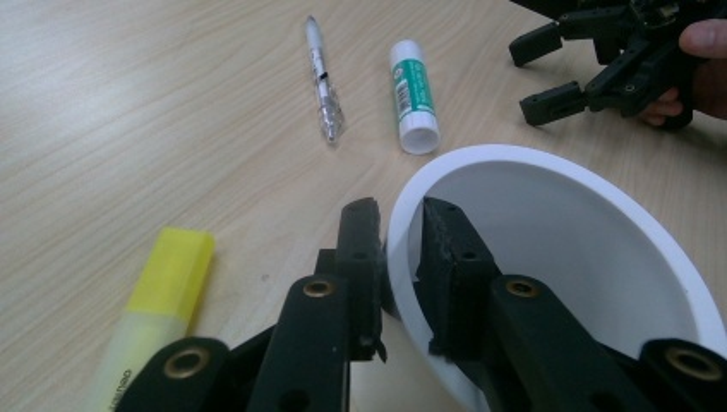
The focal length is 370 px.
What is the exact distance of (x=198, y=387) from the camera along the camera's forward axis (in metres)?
0.052

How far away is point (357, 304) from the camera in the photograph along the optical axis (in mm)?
77

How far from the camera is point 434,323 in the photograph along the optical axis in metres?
0.084

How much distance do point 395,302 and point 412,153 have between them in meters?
0.174

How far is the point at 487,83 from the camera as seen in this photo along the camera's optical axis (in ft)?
1.026

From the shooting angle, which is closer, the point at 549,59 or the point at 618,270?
the point at 618,270

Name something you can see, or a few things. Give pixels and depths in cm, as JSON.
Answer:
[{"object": "yellow highlighter", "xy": [162, 301], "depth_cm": 15.0}]

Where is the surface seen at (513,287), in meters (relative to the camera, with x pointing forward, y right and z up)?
(0.071, 0.029, -0.016)

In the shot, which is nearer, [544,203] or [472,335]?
[472,335]

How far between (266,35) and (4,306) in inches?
9.54

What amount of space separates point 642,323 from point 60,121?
0.288 meters

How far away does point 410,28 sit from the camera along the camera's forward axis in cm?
34.4

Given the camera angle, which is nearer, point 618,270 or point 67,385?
point 618,270

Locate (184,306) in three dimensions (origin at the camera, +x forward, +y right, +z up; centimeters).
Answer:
(15.3, -7.4, -4.1)

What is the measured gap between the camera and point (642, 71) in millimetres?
234

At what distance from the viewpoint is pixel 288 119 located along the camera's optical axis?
248 millimetres

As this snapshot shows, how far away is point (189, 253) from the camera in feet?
0.539

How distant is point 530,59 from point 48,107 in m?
0.361
